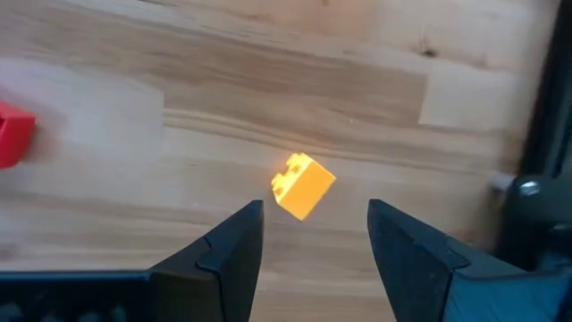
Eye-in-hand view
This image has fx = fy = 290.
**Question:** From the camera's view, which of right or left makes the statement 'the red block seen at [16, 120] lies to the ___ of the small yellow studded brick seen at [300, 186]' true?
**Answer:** left

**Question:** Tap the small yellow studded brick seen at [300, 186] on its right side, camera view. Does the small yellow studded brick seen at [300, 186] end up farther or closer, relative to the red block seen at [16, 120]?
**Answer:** closer

